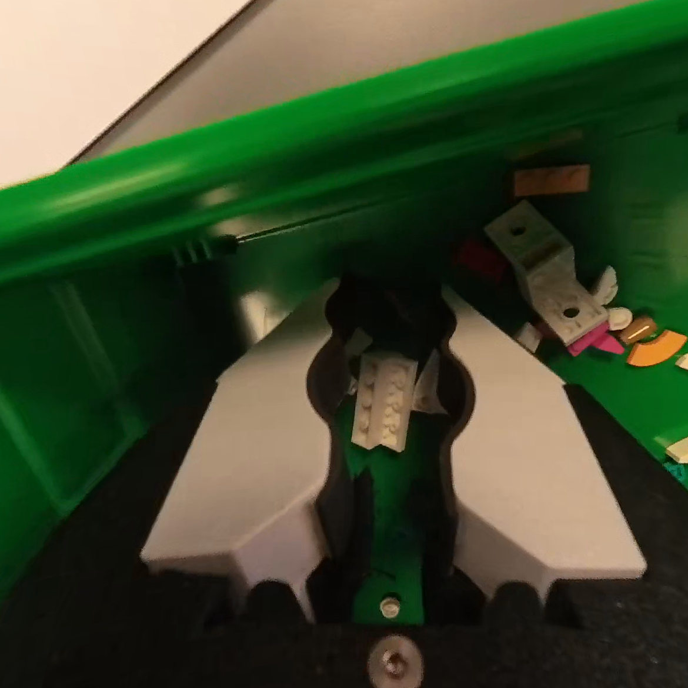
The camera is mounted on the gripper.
What's the depth of the spot at 433,543 in this frame?
[a] 18 cm [b] 37 cm
a
how far away is the spot at 254,528 from the camera in this shot
[a] 13 cm [b] 7 cm
b
Figure out whether the spot at 490,293 or the spot at 665,518 is nearer the camera.
[a] the spot at 665,518 [b] the spot at 490,293
a
